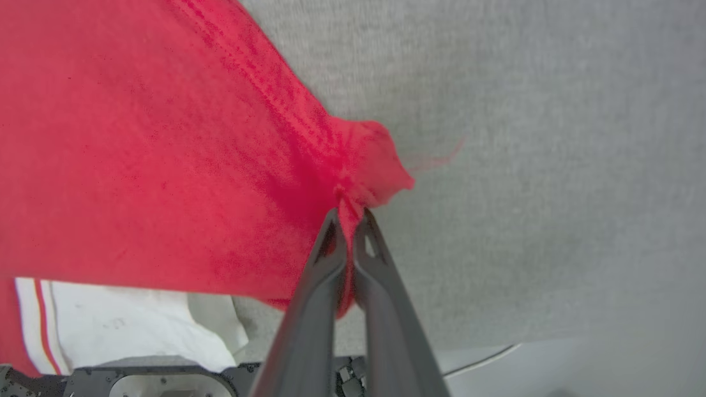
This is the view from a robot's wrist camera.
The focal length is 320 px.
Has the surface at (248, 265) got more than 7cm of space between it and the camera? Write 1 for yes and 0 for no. 1
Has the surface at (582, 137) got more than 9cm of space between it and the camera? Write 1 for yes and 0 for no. 1
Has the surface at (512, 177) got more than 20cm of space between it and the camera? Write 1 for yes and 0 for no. 0
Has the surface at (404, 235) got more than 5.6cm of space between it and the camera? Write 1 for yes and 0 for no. 1
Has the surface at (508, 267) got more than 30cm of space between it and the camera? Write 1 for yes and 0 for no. 0
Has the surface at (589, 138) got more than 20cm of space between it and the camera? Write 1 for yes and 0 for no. 0
